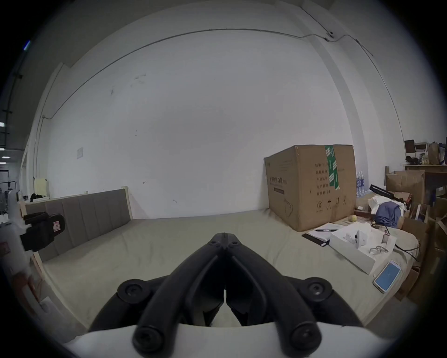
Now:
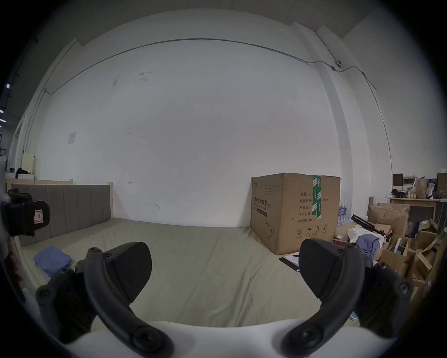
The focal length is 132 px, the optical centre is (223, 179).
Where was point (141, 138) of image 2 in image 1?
[148, 138]
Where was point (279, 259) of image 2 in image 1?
[302, 235]
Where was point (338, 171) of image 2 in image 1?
[349, 141]
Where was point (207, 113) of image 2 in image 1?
[208, 102]
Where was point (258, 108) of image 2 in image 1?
[258, 89]
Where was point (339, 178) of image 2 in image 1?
[351, 146]
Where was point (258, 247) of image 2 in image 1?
[280, 226]
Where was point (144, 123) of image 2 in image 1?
[148, 123]
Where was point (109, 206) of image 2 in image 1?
[127, 209]
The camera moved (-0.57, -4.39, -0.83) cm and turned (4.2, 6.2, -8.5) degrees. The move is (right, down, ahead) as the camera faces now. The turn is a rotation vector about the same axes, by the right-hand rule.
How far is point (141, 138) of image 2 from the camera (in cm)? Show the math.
Match in image 1: (148, 138)
Lens distortion: too large to triangulate
Estimated depth: about 119.5 cm
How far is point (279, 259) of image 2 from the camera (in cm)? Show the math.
Match in image 1: (302, 235)
Lens distortion: too large to triangulate
Estimated depth: about 61.5 cm
